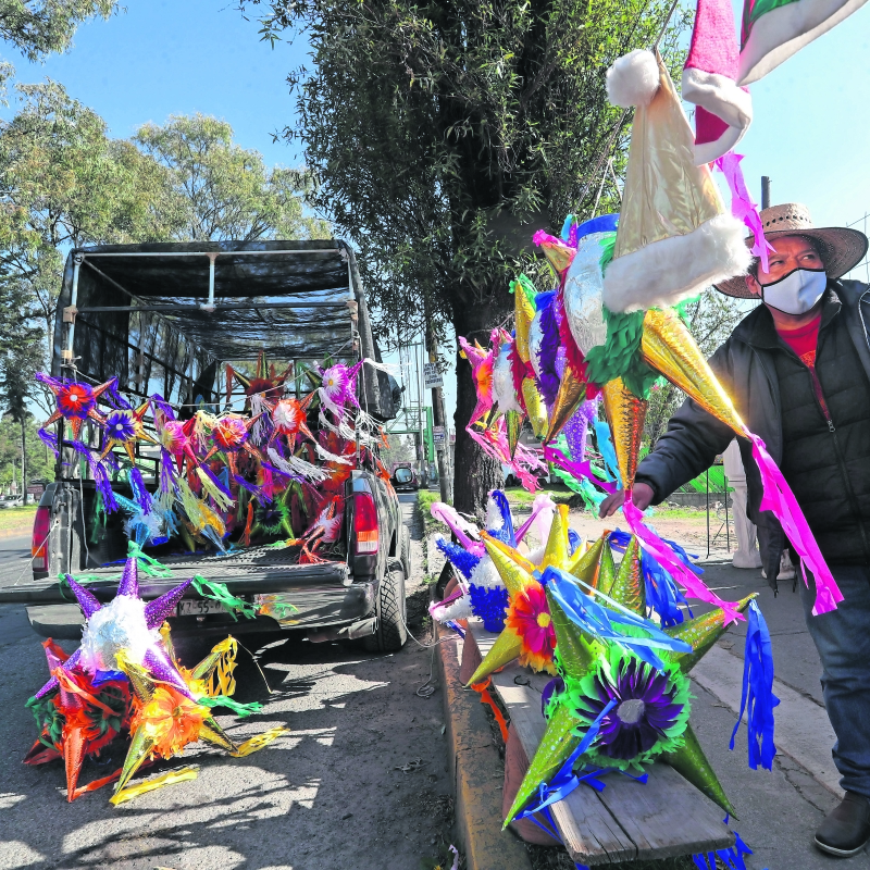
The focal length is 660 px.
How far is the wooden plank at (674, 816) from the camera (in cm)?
147.6
